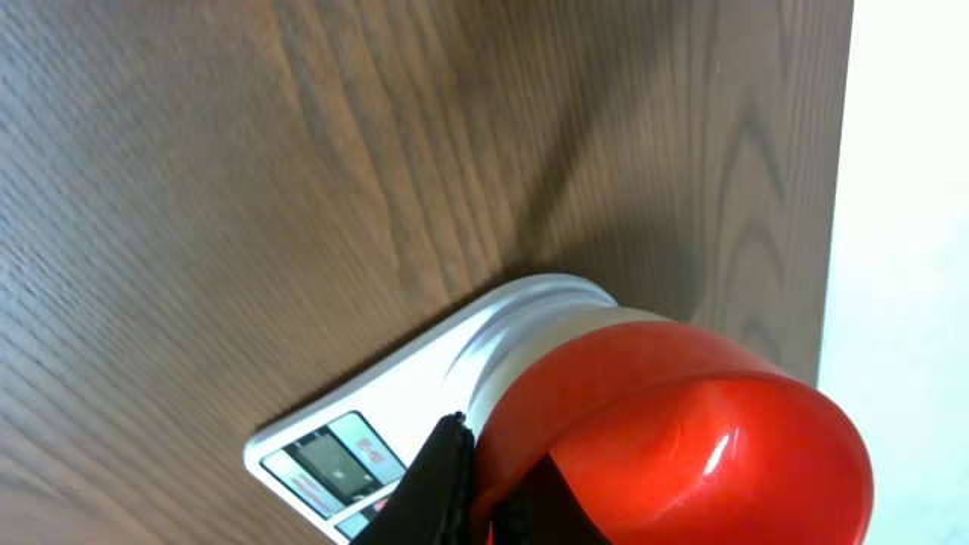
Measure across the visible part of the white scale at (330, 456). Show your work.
Actual span ≈ 20.7 cm
Opposite edges: (285, 500), (587, 281)
Apparent span = √((587 - 285)² + (500 - 281)²) = 373 px
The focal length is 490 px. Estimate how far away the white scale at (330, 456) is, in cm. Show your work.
Distance from the camera = focal length · actual span / apparent span = 490 · 20.7 / 373 = 27.2 cm
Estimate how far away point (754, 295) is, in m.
0.427
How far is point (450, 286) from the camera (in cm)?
27.2
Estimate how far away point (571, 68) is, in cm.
25.0
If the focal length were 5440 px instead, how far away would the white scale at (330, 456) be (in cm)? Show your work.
Distance from the camera = focal length · actual span / apparent span = 5440 · 20.7 / 373 = 301.9 cm
